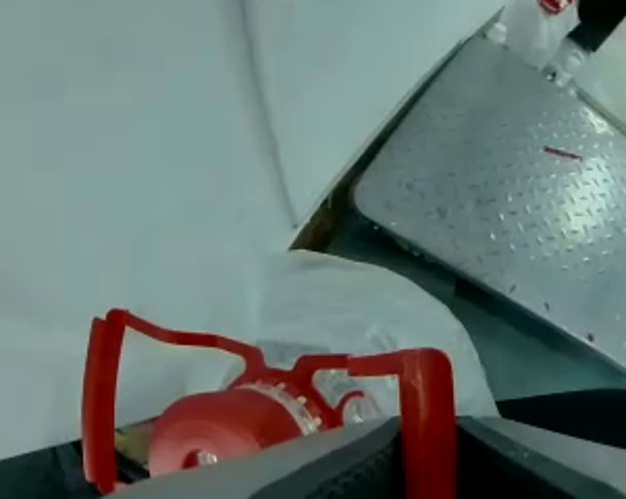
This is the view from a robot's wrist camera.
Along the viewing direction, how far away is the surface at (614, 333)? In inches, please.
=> Approximately 17.1 inches.
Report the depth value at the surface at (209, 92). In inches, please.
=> Approximately 10.2 inches.
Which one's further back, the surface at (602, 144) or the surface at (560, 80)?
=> The surface at (560, 80).
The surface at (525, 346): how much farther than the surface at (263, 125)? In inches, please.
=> Approximately 10.8 inches.
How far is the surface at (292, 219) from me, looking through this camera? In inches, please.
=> Approximately 21.0 inches.
